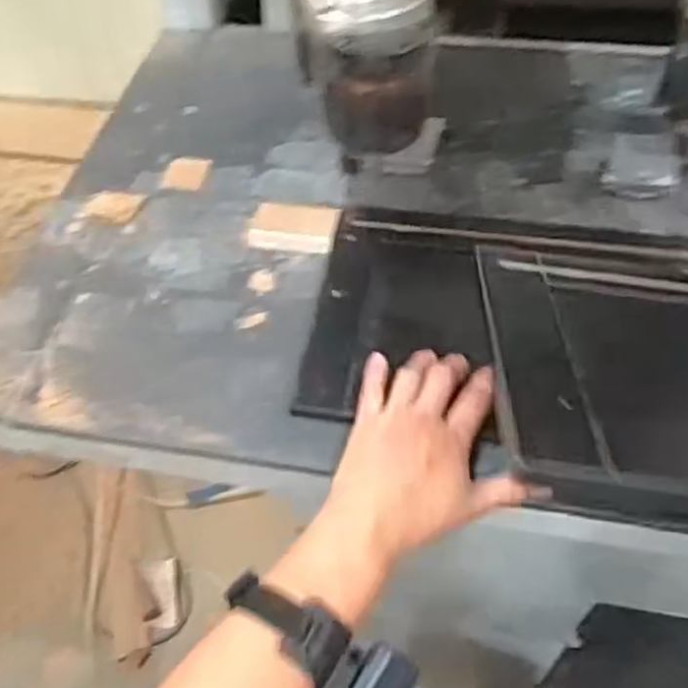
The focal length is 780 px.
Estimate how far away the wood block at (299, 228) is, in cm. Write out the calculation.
Edges: (246, 225), (336, 231)
True size ≈ 7.5 cm
Size in the image = √((336 − 246)² + (231 − 225)²) = 90 px
Depth = focal length × true size / size in the image = 780 × 7.5 / 90 = 65.0 cm
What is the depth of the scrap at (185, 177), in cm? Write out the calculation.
Edges: (161, 174), (210, 174)
True size ≈ 4.5 cm
Size in the image = 210 − 161 = 49 px
Depth = focal length × true size / size in the image = 780 × 4.5 / 49 = 71.6 cm
